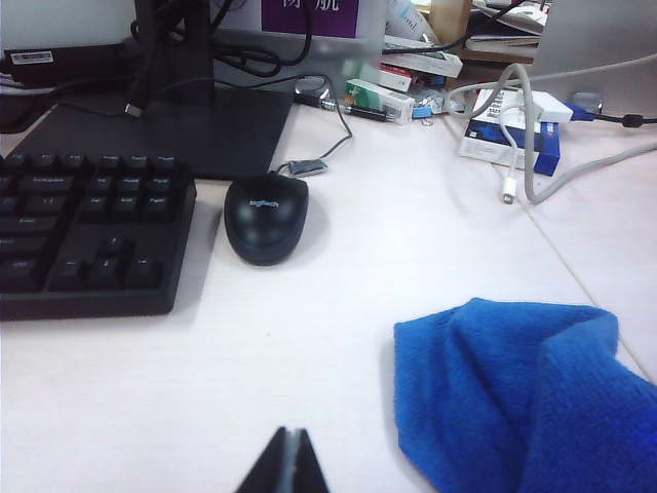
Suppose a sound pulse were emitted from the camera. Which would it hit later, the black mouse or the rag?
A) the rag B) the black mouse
B)

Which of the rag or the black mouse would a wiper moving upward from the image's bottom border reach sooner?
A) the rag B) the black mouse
A)

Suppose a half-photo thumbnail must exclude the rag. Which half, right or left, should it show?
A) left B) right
A)

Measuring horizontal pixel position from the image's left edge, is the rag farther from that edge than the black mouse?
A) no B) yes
B)

